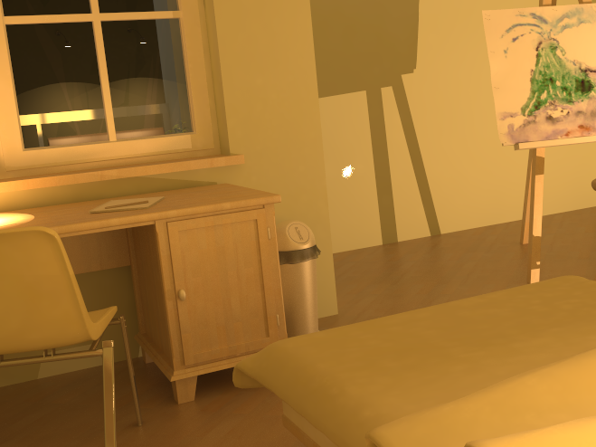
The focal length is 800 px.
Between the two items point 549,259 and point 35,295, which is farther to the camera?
point 549,259

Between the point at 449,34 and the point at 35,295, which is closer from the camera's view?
the point at 35,295

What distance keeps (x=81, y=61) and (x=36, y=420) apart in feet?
4.96

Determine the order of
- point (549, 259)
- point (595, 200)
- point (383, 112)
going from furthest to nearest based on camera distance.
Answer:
1. point (595, 200)
2. point (383, 112)
3. point (549, 259)

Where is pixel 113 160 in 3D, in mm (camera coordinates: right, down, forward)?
(-813, -278, 3629)

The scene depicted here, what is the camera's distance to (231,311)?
3031mm

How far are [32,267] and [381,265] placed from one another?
2.93 m

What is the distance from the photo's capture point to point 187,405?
117 inches

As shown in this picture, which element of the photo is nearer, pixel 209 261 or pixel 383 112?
pixel 209 261

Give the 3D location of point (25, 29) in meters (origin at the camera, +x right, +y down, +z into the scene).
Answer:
(-1.13, -0.81, 3.44)

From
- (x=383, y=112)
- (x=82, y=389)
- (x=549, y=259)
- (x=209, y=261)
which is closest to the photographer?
(x=209, y=261)

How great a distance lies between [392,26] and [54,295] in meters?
3.72

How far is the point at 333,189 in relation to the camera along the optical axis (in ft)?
17.8

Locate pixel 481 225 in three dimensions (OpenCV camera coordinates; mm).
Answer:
(1376, 17, 5924)

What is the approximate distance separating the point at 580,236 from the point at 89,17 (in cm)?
339

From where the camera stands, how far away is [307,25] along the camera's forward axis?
375cm

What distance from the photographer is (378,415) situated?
164cm

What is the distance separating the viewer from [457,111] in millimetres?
5732

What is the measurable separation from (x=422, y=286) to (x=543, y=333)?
231 cm

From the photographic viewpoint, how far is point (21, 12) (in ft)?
11.3

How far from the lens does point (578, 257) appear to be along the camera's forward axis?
4.64 meters

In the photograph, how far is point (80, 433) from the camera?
282cm

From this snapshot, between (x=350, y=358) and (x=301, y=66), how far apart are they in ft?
6.77
